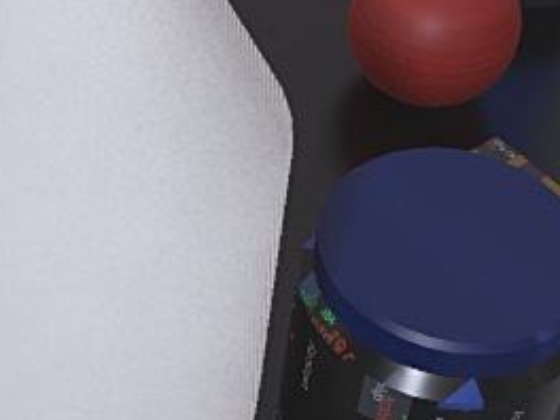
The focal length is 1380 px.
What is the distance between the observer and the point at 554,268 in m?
0.401

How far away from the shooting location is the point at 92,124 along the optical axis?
21.9cm

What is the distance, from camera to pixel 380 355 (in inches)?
15.48

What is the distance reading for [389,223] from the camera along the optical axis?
407mm

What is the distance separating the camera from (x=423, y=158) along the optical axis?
0.427m

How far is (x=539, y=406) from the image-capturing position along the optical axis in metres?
0.407
